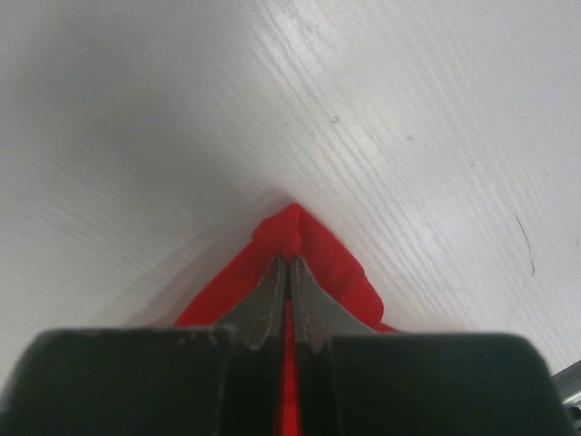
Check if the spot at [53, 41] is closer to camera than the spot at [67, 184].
yes
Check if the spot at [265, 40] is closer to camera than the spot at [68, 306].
yes
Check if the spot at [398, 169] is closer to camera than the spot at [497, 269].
yes
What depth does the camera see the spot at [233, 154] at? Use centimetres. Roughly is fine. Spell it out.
fourteen centimetres
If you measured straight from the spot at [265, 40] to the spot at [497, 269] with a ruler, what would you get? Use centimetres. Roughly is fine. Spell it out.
seventeen centimetres
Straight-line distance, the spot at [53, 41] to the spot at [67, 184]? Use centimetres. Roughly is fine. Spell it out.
five centimetres
